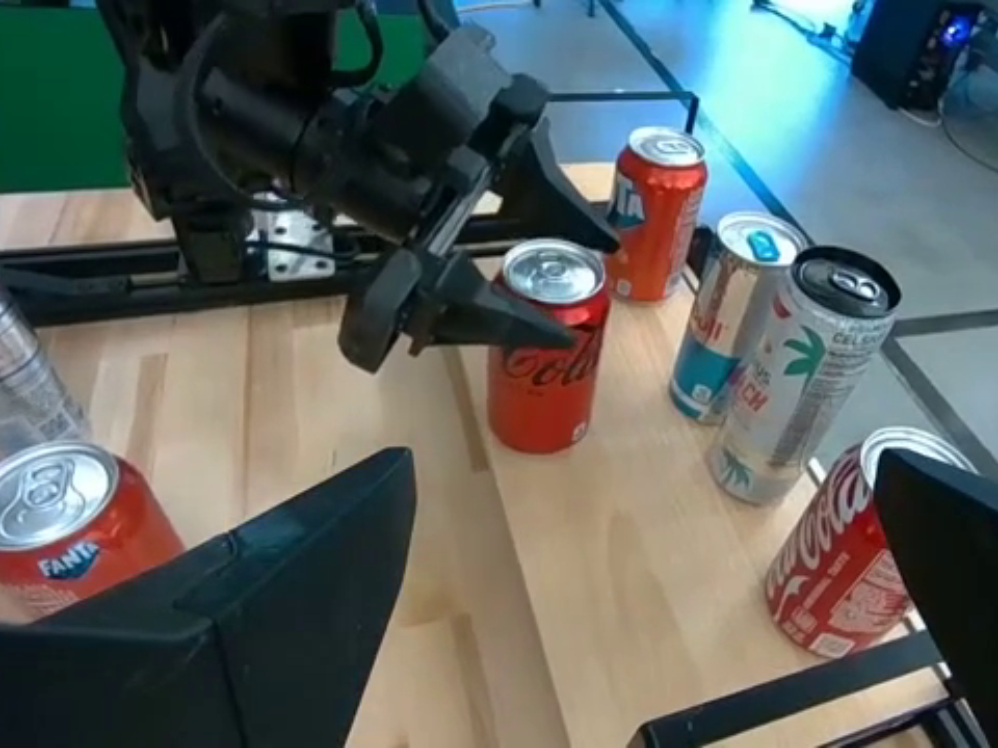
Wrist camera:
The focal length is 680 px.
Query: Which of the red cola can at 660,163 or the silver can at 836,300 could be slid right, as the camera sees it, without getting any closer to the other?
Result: The silver can
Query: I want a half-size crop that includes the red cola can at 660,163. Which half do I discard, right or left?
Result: Left
